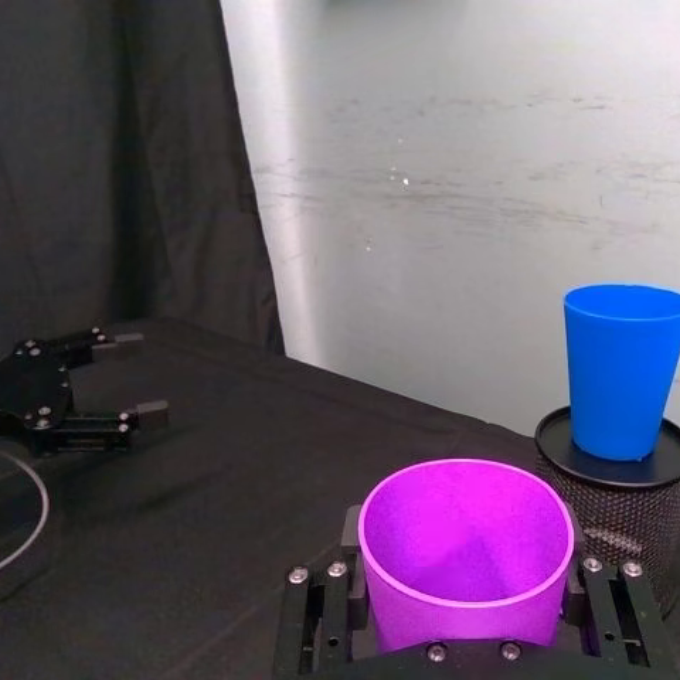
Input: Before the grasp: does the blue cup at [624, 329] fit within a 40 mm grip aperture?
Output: nope
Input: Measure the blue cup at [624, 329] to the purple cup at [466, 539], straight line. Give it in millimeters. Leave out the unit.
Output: 142
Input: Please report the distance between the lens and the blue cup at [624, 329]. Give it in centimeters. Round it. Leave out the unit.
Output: 26
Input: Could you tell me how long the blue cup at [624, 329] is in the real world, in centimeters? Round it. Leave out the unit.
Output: 10
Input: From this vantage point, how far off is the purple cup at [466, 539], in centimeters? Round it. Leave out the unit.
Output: 16
